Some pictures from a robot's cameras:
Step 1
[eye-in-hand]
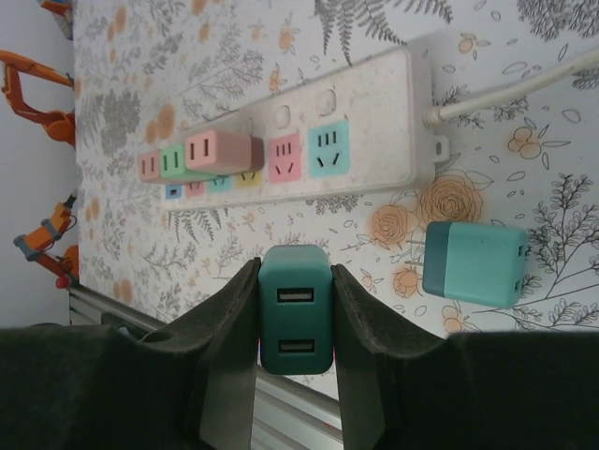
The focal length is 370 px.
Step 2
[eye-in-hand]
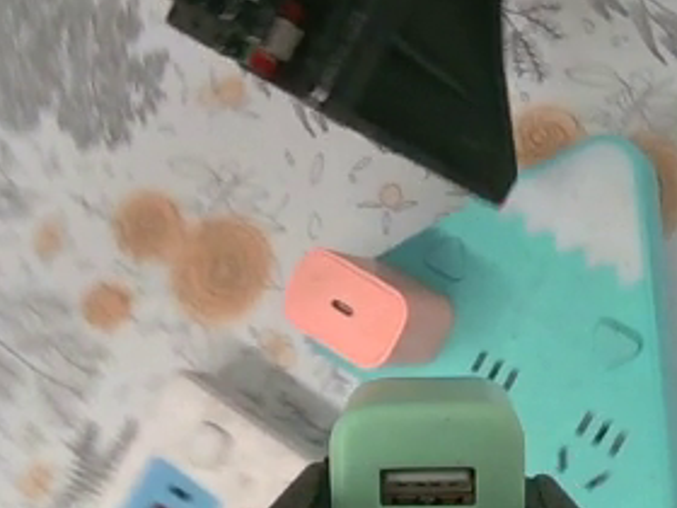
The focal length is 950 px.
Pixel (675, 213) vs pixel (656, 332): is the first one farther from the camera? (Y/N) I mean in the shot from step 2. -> Y
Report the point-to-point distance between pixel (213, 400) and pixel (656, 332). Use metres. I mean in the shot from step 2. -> 0.164 m
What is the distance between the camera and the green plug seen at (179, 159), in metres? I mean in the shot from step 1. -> 0.287 m
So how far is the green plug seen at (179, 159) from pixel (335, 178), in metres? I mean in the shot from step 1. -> 0.129 m
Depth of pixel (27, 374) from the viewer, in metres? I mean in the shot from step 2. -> 0.430 m
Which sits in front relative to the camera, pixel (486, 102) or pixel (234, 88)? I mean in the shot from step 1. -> Pixel (486, 102)
